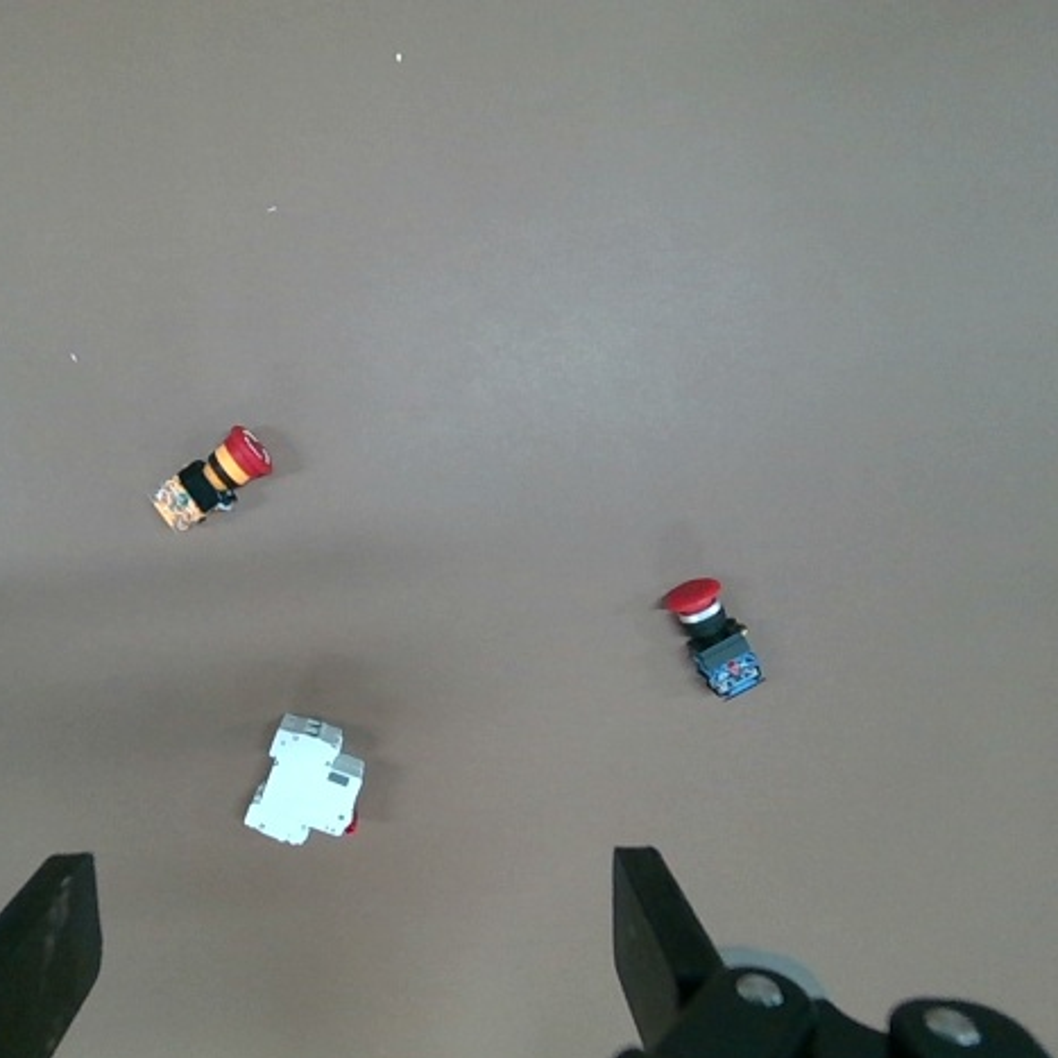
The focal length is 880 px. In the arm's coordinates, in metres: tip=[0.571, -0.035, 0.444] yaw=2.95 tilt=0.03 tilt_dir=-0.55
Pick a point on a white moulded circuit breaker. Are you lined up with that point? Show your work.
White moulded circuit breaker: pixel (309, 791)
Spot straight below the gripper: (408, 564)
Error right in the image ≈ -0.069 m
Error up in the image ≈ -0.149 m
Image right, in the arm's axes = (cos(yaw), sin(yaw)) = (cos(2.95), sin(2.95)) = (-0.982, 0.190)
Image up, in the arm's axes = (-sin(yaw), cos(yaw)) = (-0.190, -0.982)
Move = error right × image right + error up × image up = -0.069 × (-0.982, 0.190) + (-0.149) × (-0.190, -0.982) = (0.096, 0.133) m
Target = tip + move = (0.571, -0.035) + (0.096, 0.133) = (0.667, 0.098) m
Length of the move = √(0.096² + 0.133²) = 0.164 m
Lined up (within 0.02 m)? 0.164 ≥ 0.02, so no
